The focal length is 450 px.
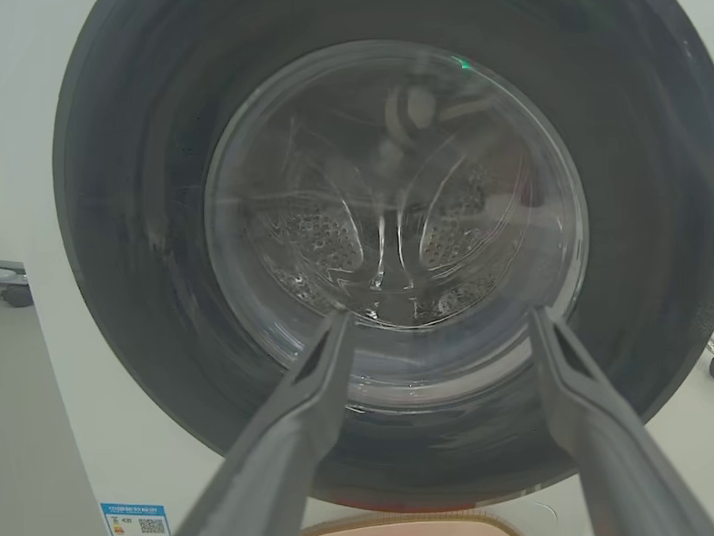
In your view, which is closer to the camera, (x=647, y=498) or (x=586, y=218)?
(x=647, y=498)

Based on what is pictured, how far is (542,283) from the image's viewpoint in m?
0.36

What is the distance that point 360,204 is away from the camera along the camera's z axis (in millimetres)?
387

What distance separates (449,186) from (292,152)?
0.426 ft

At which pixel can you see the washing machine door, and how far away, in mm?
(123, 195), 330 mm

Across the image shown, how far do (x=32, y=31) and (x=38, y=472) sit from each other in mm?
609

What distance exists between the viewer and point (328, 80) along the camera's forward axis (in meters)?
0.33

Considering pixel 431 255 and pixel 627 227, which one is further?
pixel 431 255

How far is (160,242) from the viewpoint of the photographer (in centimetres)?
35.8

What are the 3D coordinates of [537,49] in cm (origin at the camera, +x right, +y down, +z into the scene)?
(11.4, -13.9, 26.7)

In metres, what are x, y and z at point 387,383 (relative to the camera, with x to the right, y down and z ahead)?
(0.029, 0.107, 0.406)

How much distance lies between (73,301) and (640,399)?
1.469ft

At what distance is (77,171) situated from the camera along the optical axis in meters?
0.31

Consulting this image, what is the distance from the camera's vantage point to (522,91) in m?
0.29

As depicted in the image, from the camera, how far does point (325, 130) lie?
0.35 meters

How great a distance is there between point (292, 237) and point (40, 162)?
0.18 metres

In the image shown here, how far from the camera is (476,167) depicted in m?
0.35

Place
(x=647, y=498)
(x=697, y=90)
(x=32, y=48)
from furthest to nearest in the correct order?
(x=32, y=48) > (x=697, y=90) > (x=647, y=498)
